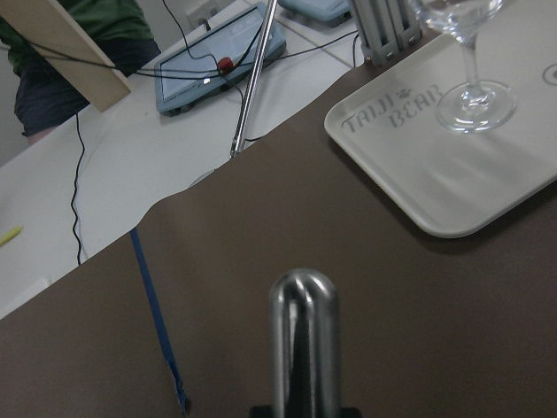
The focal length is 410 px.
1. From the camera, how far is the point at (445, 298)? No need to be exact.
About 30 cm
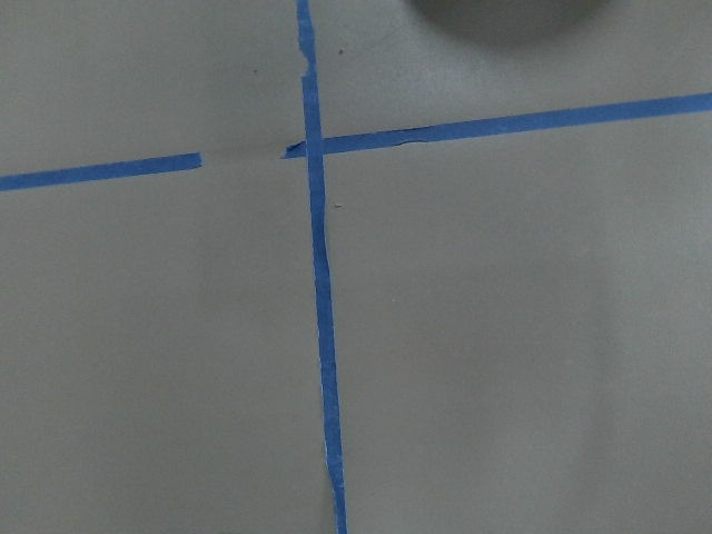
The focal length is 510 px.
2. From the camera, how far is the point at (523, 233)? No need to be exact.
About 30 cm
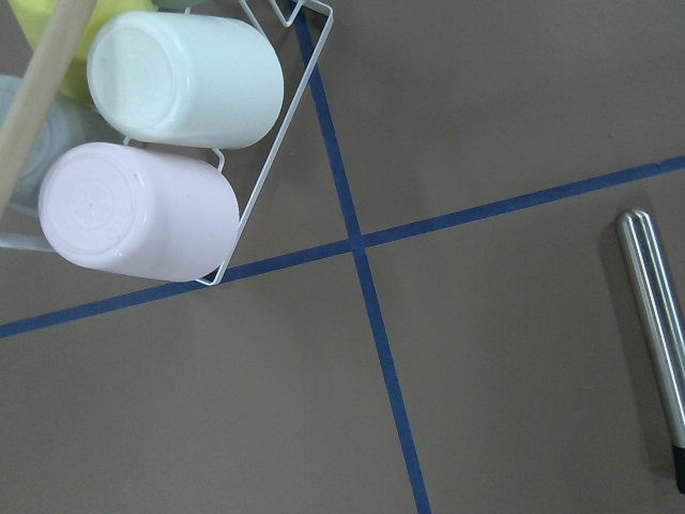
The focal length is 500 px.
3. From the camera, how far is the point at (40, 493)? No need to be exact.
About 38 cm
